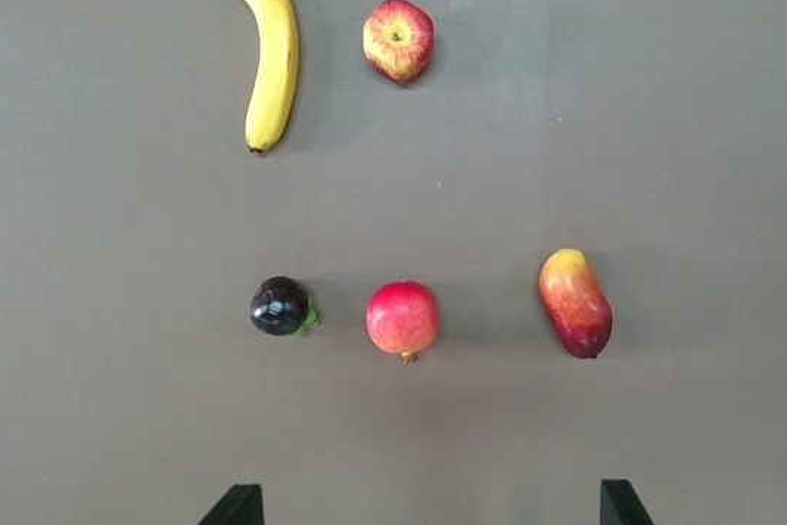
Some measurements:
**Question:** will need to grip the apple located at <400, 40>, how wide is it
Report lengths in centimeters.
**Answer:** 7.2 centimeters.

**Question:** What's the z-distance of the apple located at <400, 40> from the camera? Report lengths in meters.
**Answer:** 0.547 meters.

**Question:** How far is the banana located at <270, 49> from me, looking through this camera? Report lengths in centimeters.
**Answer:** 55.8 centimeters.

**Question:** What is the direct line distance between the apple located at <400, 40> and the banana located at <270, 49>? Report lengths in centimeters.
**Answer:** 12.9 centimeters.

